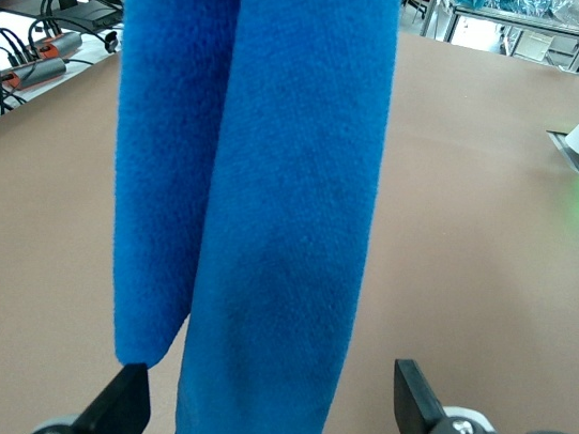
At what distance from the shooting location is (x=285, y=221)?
0.118 metres

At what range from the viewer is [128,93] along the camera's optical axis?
11.6 centimetres

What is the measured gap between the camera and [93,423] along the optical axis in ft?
0.379

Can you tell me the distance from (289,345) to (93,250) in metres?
0.372

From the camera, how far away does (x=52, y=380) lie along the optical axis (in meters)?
0.329

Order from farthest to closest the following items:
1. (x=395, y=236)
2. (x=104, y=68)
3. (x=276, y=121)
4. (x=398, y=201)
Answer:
(x=104, y=68) > (x=398, y=201) > (x=395, y=236) > (x=276, y=121)

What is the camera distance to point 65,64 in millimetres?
801

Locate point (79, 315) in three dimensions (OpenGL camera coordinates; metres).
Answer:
(-0.189, -0.089, -0.377)

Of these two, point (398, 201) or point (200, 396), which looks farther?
point (398, 201)

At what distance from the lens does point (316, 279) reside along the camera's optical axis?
12.3 cm

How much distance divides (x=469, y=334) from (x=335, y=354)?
1.147 feet

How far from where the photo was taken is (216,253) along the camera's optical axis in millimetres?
128

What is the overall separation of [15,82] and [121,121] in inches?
27.22

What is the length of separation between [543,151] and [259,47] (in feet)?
2.934

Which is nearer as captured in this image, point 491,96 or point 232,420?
point 232,420

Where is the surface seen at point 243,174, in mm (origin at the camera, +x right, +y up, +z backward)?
(-13, 12, -118)

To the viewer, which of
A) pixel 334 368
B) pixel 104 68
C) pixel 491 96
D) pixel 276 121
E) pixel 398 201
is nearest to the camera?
pixel 276 121

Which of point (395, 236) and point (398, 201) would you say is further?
point (398, 201)

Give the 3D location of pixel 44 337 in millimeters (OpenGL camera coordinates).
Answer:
(-209, -103, -357)

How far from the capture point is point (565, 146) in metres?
0.858

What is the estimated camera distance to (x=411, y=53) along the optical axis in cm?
125.2

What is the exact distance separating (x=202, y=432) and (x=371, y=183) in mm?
105

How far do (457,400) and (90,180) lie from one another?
0.485 metres
